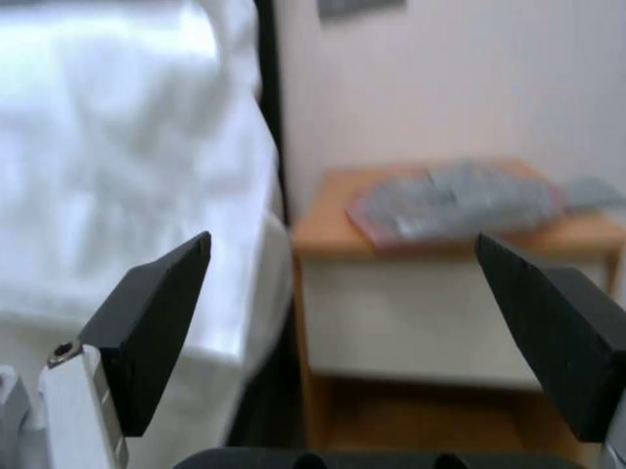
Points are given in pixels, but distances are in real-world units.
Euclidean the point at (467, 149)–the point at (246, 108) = 60.6 centimetres
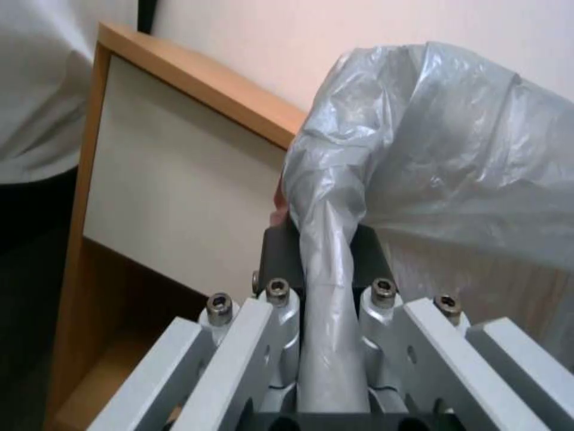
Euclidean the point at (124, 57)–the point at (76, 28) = 13.3 centimetres
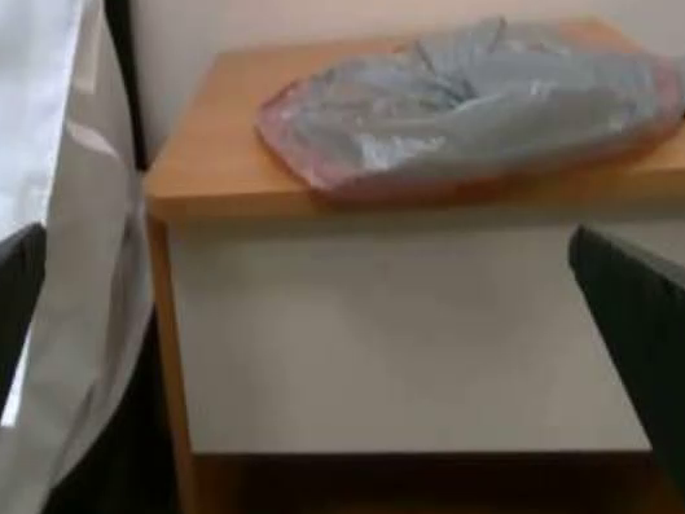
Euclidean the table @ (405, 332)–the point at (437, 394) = 4.3 centimetres
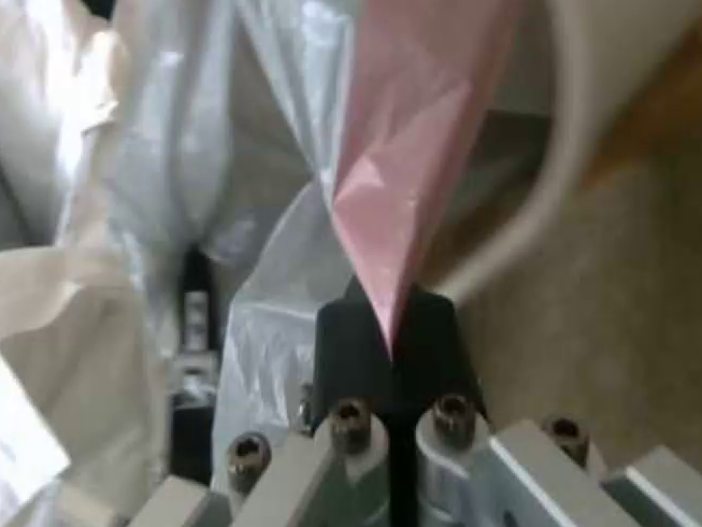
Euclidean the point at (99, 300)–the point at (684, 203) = 58.1 centimetres
